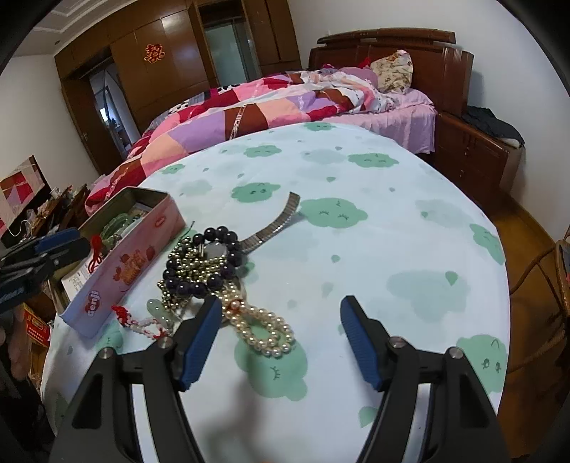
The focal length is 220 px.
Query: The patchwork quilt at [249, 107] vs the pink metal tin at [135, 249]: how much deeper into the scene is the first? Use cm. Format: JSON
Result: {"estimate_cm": 64.5}
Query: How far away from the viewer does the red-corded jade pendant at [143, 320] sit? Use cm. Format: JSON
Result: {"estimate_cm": 16.9}
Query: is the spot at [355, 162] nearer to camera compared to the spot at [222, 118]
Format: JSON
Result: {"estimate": true}
